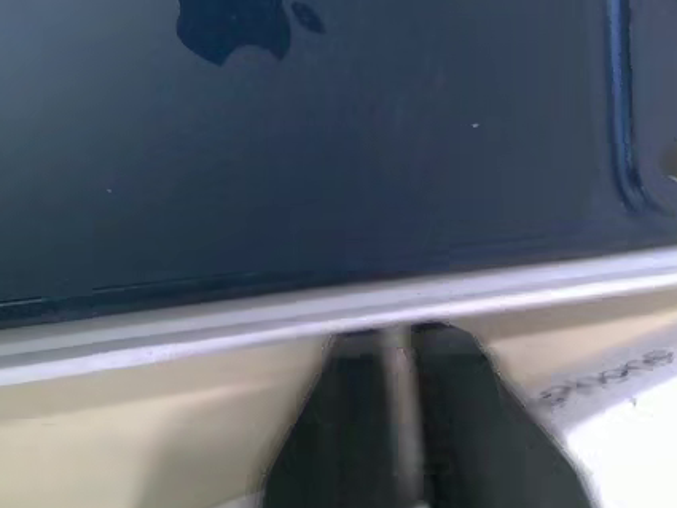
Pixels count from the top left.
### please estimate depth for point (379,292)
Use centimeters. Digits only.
9.5

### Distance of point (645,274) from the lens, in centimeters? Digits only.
11.9

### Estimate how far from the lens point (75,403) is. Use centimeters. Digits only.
10.0

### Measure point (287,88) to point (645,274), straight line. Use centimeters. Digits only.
7.7

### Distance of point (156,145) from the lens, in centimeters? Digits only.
8.5

